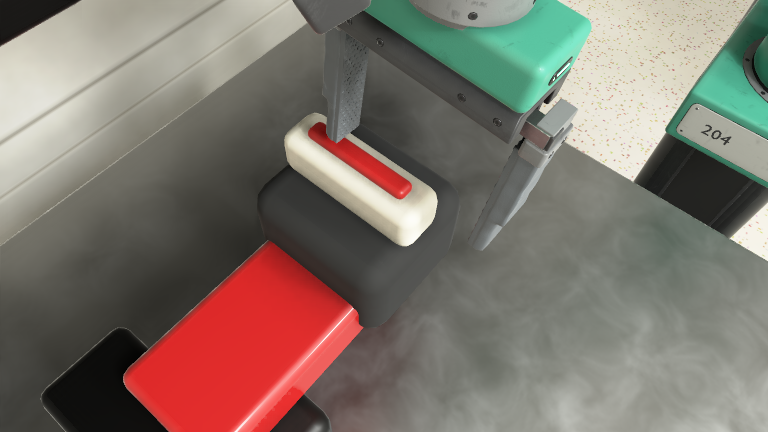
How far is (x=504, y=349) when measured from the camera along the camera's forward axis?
24.55 inches

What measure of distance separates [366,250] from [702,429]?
414 millimetres

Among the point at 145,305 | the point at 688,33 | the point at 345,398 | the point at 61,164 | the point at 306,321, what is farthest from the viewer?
the point at 688,33

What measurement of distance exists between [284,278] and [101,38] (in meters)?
0.775

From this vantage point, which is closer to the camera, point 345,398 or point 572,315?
point 345,398

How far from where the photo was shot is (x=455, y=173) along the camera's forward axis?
29.34 inches

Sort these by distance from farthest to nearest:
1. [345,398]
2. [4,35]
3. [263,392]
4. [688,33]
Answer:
[688,33] > [345,398] > [263,392] > [4,35]

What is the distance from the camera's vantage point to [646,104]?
2019mm

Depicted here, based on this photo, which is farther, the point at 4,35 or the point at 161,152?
the point at 161,152

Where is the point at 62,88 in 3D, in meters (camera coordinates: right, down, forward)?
(-0.553, -0.219, 1.010)

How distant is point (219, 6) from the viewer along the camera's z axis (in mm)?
1187

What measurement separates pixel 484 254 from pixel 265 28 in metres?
0.892

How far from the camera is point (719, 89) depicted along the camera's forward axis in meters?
0.729

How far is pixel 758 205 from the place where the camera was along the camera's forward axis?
1.127 metres

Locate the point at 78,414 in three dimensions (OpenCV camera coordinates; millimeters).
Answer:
(-225, 146, 432)

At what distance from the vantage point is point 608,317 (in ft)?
2.121

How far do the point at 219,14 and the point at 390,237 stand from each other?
37.46 inches

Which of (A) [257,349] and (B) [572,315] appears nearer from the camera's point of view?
(A) [257,349]

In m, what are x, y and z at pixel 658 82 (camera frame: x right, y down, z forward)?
(0.971, -0.472, 2.077)

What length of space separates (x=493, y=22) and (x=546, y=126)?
0.056m

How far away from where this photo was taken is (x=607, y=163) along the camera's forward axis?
1.877 metres

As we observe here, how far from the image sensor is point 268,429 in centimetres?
44.2

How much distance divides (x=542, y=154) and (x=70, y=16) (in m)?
0.933
